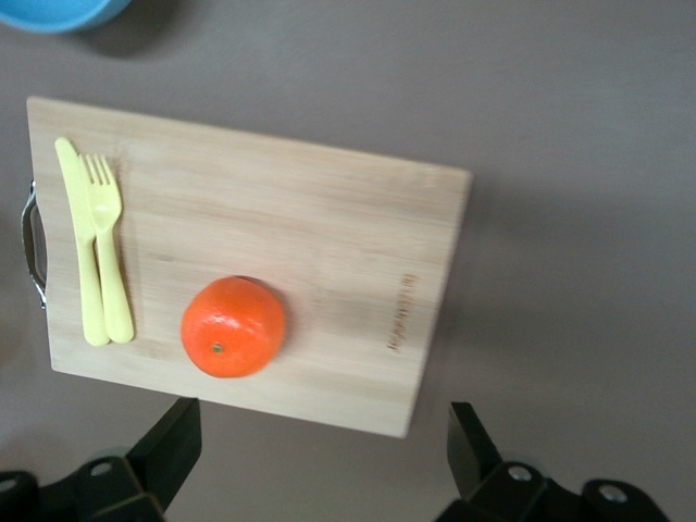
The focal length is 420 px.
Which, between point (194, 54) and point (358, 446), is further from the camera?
point (358, 446)

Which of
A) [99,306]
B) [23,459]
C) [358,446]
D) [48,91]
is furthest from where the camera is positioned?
[23,459]

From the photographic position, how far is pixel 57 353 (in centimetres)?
38.3

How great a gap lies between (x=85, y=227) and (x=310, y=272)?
181 millimetres

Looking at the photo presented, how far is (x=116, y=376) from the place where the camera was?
1.261ft

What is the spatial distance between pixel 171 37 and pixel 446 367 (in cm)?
33.5

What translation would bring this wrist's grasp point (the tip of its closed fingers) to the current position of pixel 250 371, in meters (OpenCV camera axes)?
(-0.066, 0.018, 0.153)

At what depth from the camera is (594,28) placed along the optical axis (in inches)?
10.98

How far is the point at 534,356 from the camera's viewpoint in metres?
0.357

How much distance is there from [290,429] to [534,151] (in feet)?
1.046

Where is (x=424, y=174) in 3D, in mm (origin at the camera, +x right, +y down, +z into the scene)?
(53, -66, 307)

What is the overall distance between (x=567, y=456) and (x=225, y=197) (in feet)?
1.246

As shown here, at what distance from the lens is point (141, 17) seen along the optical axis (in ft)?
0.969

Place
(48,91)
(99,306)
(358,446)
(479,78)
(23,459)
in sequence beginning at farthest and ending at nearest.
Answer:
(23,459) > (358,446) > (99,306) > (48,91) > (479,78)

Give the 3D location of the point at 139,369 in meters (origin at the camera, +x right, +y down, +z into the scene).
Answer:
(-0.192, 0.094, 0.379)

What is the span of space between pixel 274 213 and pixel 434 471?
28.6cm

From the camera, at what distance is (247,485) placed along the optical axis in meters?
0.425

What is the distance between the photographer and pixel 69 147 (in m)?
0.315

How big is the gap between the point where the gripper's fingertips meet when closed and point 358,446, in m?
0.260

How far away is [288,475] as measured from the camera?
0.417 meters

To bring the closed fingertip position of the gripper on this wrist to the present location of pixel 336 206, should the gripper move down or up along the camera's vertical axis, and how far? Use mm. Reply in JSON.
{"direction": "up", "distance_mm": 107}

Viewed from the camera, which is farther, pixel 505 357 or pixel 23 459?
pixel 23 459

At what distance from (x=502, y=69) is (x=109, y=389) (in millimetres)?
436

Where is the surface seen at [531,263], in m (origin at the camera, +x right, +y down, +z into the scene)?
(0.142, -0.002, 0.332)

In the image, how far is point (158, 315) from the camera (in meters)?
0.360

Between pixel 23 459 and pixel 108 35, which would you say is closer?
pixel 108 35

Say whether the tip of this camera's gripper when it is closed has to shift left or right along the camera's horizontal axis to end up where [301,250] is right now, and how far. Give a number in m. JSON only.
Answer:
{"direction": "left", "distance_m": 0.029}
